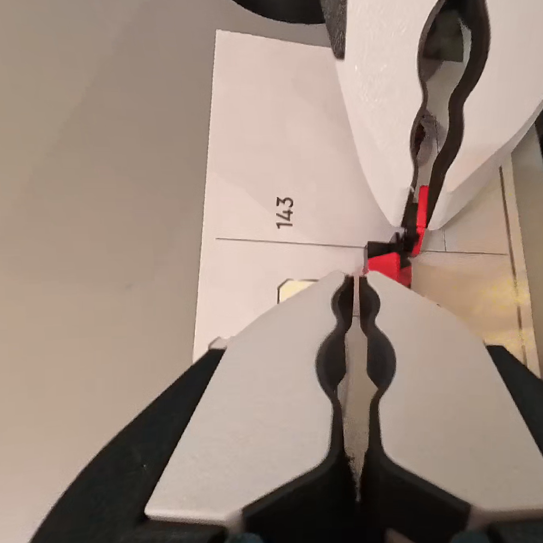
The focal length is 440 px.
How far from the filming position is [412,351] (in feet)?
0.290

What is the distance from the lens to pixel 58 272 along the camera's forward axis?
0.163 meters

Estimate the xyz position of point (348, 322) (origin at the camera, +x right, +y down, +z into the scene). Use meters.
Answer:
(0.024, 0.016, 0.125)

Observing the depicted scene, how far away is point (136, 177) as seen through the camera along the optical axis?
6.87 inches

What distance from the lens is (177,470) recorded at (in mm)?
72

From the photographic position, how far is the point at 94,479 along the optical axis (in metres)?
0.074

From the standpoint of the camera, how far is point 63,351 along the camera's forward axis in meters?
0.154

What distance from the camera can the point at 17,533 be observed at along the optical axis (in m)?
0.136

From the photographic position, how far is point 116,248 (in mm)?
166

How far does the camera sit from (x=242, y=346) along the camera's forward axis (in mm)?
99
